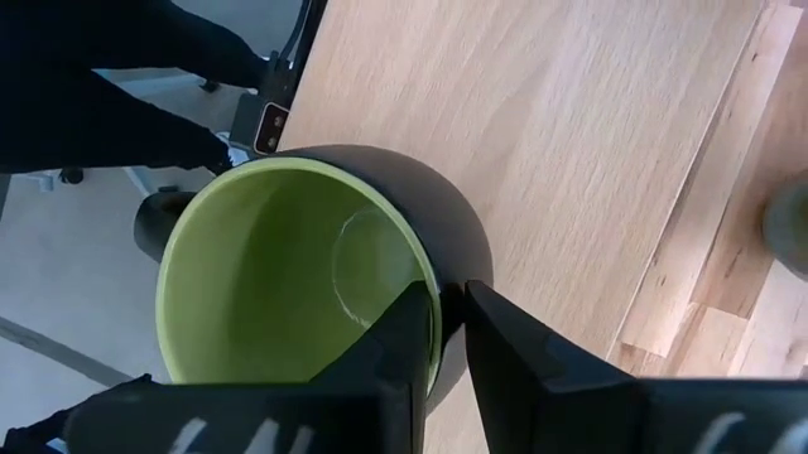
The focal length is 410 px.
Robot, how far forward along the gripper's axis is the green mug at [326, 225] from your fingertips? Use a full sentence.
In the pointing direction, the distance still to close between the jaws and the green mug at [326, 225] is 5.5 centimeters.

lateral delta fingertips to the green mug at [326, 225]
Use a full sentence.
The lateral move that lines the hand up with the green mug at [326, 225] is 4.4 centimeters left.

